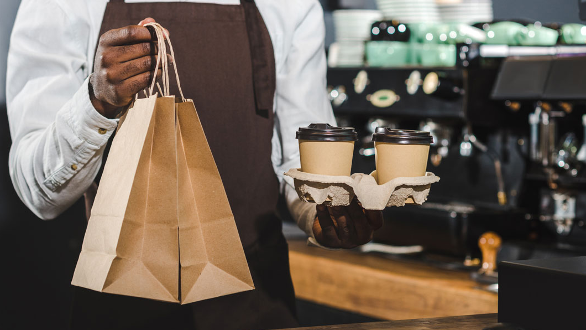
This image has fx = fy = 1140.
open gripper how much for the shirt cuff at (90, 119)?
0.09 m
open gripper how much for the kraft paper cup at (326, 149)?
0.08 m
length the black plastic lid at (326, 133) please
0.09 m
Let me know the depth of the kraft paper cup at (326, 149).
1.67 m
